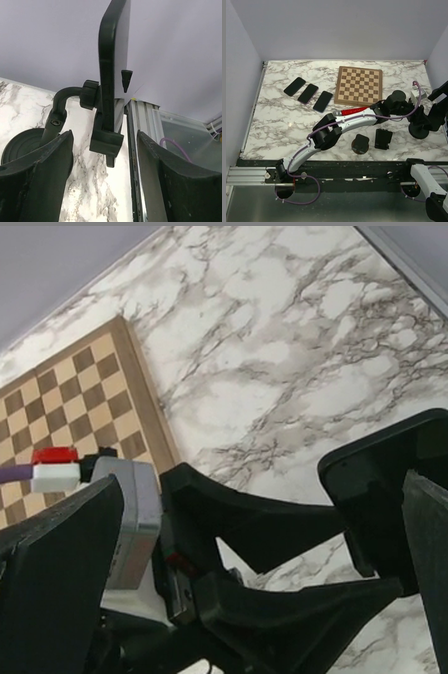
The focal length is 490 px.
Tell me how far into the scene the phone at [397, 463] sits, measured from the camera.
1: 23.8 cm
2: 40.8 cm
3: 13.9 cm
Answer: 1
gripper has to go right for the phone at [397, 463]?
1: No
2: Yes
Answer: 2
